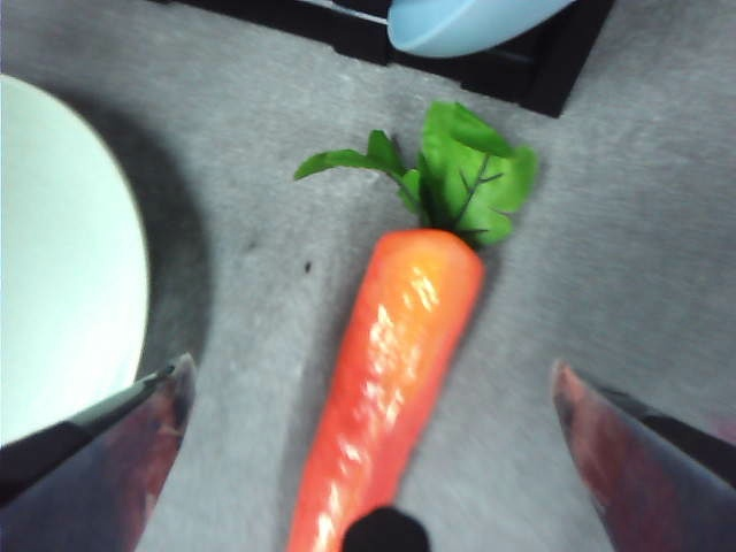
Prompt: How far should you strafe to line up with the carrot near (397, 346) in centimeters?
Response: 0.6 cm to the right

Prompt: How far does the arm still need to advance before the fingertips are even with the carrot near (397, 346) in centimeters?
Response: 2.6 cm

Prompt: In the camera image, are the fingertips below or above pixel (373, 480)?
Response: above

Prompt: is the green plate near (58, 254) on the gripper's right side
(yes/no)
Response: no

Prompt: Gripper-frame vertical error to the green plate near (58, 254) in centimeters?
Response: 0.4 cm up

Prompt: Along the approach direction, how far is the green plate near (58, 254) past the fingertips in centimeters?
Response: 8.3 cm

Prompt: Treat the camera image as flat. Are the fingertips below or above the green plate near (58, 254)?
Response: below

